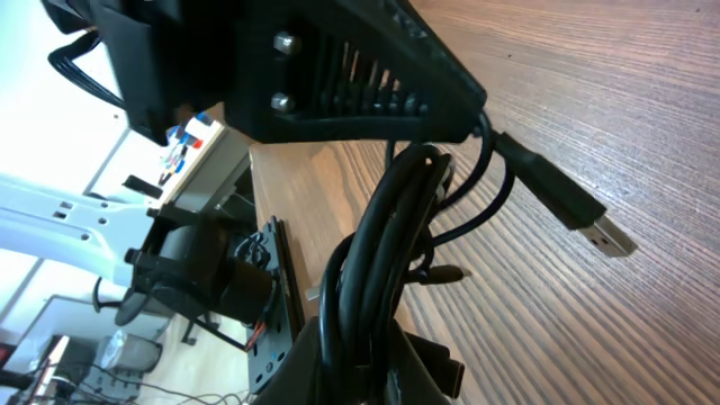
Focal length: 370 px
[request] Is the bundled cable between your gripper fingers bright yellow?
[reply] No, the bundled cable is black.
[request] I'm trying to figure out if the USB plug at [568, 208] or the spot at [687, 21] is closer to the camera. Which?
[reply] It's the USB plug at [568, 208].
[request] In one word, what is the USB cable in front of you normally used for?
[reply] Connecting
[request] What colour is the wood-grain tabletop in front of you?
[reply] The tabletop is brown.
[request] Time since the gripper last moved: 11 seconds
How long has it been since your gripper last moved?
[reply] It has been 11 seconds since my gripper last moved.
